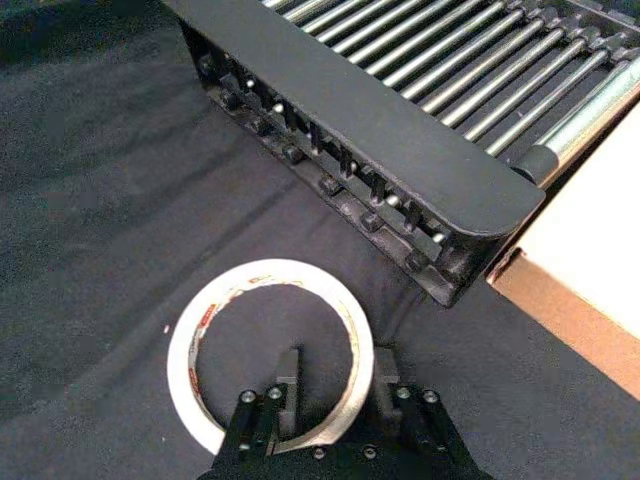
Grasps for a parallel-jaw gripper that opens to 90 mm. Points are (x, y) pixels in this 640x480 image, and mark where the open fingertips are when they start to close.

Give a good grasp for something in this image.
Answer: [[314, 450], [319, 259]]

